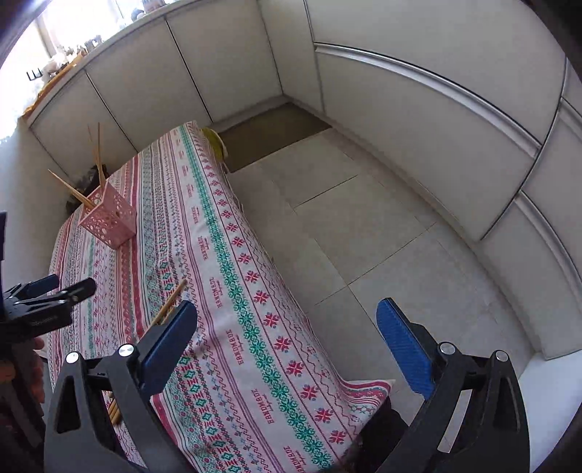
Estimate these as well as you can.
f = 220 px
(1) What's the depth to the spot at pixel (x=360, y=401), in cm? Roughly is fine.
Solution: Maybe 18 cm.
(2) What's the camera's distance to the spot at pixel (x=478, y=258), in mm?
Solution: The depth is 437 mm.
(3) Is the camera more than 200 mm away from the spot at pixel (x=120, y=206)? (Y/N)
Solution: Y
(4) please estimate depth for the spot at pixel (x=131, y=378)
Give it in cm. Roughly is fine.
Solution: Roughly 5 cm from the viewpoint.
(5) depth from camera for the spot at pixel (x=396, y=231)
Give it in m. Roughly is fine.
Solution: About 0.59 m.
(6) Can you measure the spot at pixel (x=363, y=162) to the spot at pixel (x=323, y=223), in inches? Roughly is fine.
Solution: Straight line: 12 in.
